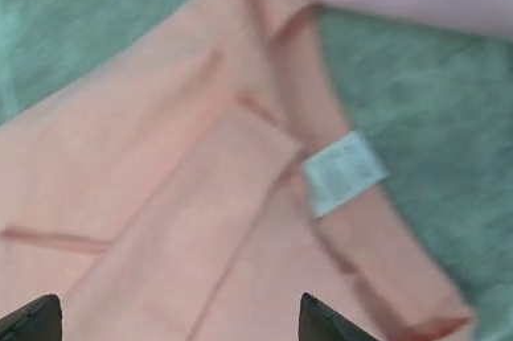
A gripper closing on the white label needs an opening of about 3.2 cm.
